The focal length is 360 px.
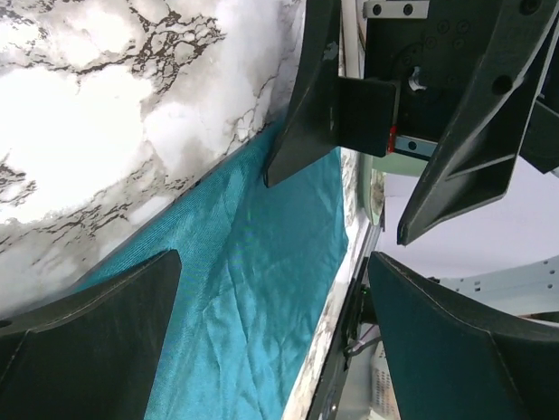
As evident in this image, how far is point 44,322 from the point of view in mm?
74

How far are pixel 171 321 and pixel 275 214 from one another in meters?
0.120

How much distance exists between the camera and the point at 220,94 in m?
0.182

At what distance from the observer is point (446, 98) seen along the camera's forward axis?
21.3 cm

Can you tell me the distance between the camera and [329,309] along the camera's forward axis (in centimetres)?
44.5

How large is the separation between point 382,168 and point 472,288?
23.0 centimetres

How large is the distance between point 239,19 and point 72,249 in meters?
0.149

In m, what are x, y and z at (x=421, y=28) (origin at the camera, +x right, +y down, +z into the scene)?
(0.083, -0.106, 0.207)

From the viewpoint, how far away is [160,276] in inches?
5.18

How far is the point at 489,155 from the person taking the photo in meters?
0.179

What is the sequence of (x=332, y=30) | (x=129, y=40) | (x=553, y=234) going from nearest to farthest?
(x=129, y=40)
(x=332, y=30)
(x=553, y=234)

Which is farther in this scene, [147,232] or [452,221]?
[452,221]

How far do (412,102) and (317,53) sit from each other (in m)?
0.069

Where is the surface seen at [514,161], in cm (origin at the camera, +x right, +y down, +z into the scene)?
(12.1, -2.5, 18.0)

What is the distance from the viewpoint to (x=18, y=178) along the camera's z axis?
0.313 ft

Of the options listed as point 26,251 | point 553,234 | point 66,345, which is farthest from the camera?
point 553,234

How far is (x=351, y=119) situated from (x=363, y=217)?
400mm

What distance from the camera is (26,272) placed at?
99 millimetres

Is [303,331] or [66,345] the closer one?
[66,345]

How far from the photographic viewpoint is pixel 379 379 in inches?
34.36

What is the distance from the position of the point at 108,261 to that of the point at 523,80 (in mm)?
196

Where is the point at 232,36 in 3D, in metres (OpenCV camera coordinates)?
(-0.025, -0.092, 0.189)

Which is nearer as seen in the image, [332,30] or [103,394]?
[103,394]
